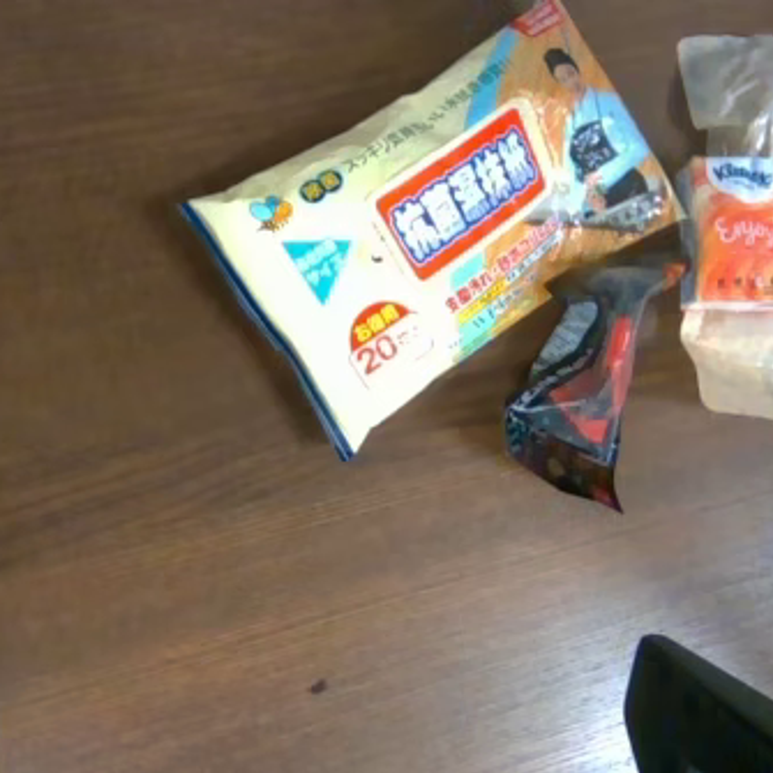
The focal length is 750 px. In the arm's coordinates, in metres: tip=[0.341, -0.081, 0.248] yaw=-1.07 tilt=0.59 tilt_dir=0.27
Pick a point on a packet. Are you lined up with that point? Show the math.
Packet: pixel (391, 243)
Going straight down, the gripper lands at: (222, 550)
Offset right in the image ~ 0.069 m
Offset up in the image ~ 0.139 m
Image right, in the arm's axes = (cos(yaw), sin(yaw)) = (cos(-1.07), sin(-1.07)) = (0.480, -0.877)
Image up, in the arm's axes = (-sin(yaw), cos(yaw)) = (0.877, 0.480)
Move = offset right * image right + offset up * image up = 0.069 * (0.480, -0.877) + 0.139 * (0.877, 0.480) = (0.155, 0.006) m
Target = tip + move = (0.341, -0.081) + (0.155, 0.006) = (0.496, -0.075) m
Distance to move = sqrt(0.155**2 + 0.006**2) = 0.155 m
Lined up (within 0.02 m)? 0.155 >= 0.02, so no
